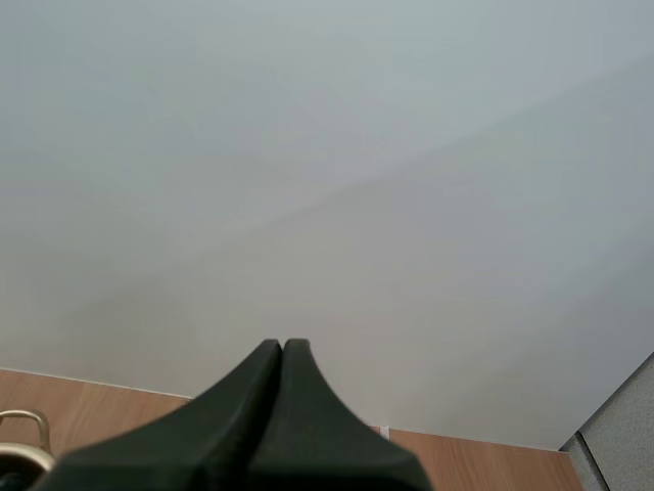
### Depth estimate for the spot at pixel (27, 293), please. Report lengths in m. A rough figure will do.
0.44 meters

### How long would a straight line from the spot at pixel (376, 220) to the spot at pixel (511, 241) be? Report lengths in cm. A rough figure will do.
13 centimeters

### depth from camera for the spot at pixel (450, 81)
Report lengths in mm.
295 millimeters

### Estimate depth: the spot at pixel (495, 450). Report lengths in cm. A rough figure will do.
55 centimeters

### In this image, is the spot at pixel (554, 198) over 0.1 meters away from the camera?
yes

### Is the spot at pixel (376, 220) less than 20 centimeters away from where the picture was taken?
no

